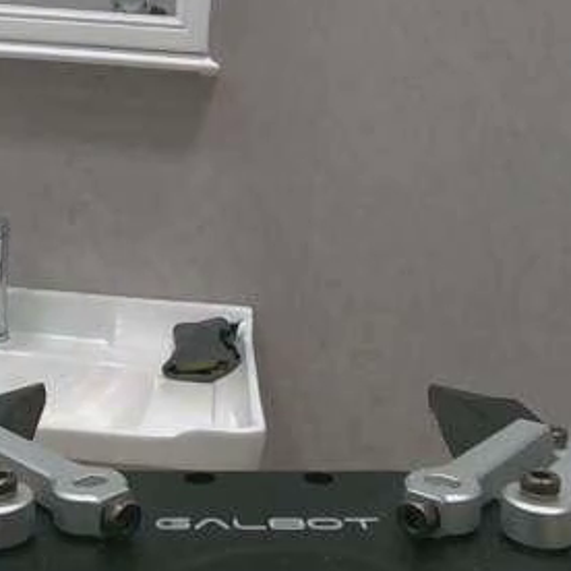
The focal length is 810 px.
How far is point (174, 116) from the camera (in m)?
1.26
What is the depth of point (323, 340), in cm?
130.5
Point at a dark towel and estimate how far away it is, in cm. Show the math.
Position in the image: (205, 354)
Edge pixels: (174, 349), (238, 349)
Apparent size = 238 - 174 = 64 px
Real size: about 9.2 cm
Depth = focal length * real size / apparent size = 810 * 9.2 / 64 = 116.4 cm
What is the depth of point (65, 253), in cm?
130.3
